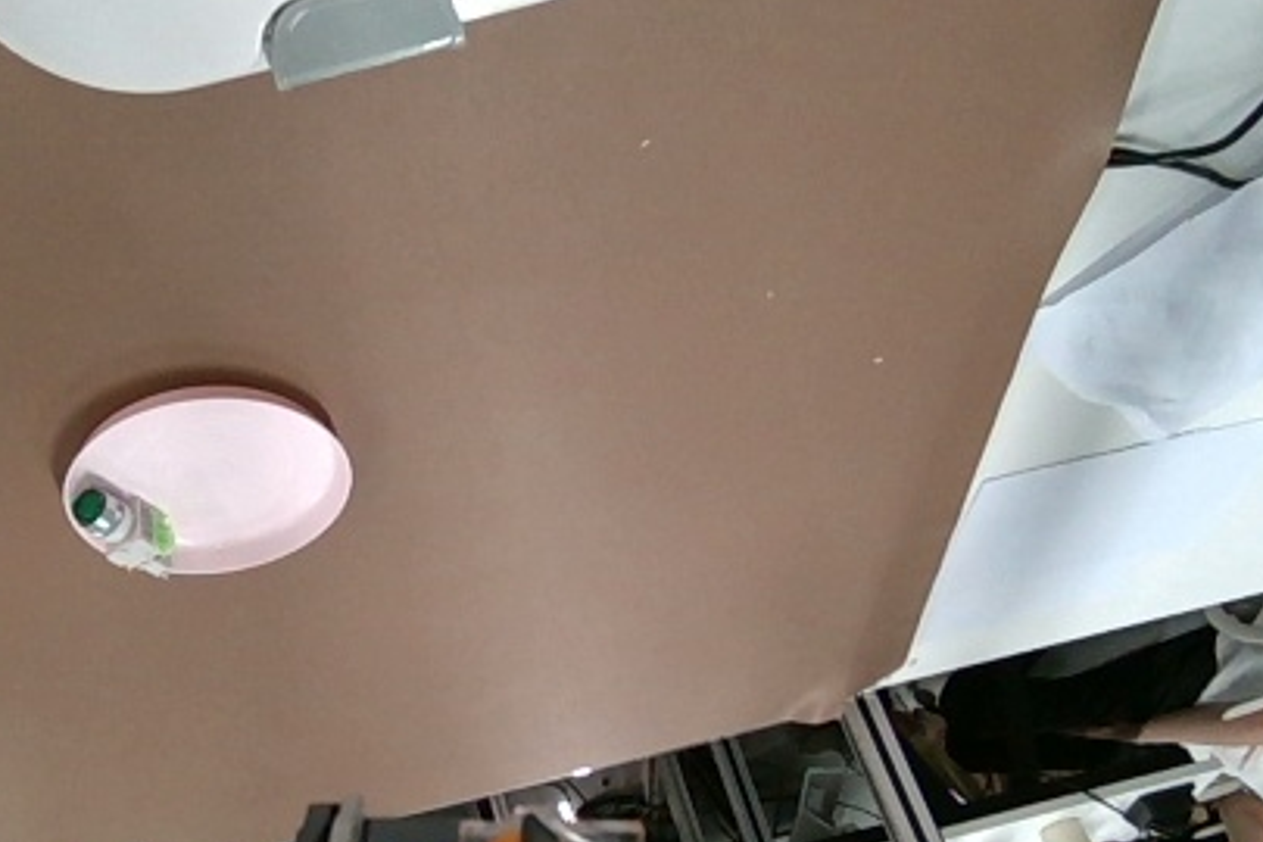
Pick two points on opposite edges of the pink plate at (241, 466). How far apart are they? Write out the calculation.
Actual span: about 18.0 cm
Edge pixels: (67, 480), (350, 480)
Span in pixels = 350 - 67 = 283 px
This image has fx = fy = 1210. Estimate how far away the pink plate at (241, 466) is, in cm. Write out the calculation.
Distance = focal length * actual span / span in pixels = 1210 * 18.0 / 283 = 77.0 cm
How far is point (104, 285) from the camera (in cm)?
64.9
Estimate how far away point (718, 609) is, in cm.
109.9
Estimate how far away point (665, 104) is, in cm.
63.1
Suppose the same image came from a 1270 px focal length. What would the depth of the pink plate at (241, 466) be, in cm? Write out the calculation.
Distance = focal length * actual span / span in pixels = 1270 * 18.0 / 283 = 80.8 cm
